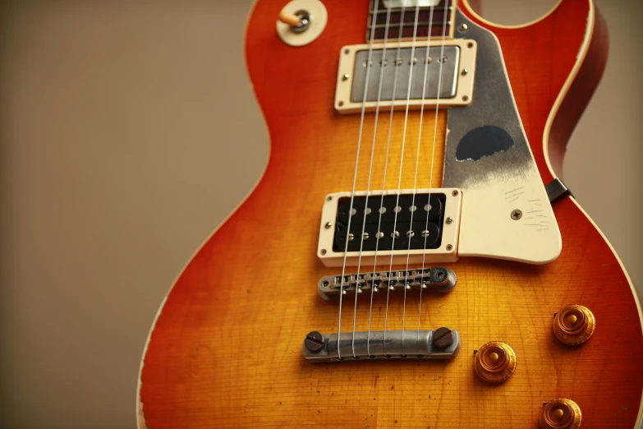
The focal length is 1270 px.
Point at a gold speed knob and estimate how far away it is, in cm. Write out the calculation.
Position in the image: (495, 362)
Endpoints: (480, 377), (510, 346)
Size in the image = √((510 − 480)² + (377 − 346)²) = 43 px
Actual size ≈ 2.6 cm
Distance from the camera = focal length × actual size / size in the image = 1270 × 2.6 / 43 = 76.8 cm
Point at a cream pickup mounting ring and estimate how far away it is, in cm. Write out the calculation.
Position in the image: (391, 226)
Endpoints: (320, 232), (458, 221)
Size in the image = √((458 − 320)² + (232 − 221)²) = 138 px
Actual size ≈ 9.2 cm
Distance from the camera = focal length × actual size / size in the image = 1270 × 9.2 / 138 = 84.7 cm
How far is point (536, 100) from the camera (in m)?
0.870
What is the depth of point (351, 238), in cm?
84.7
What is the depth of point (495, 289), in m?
0.806
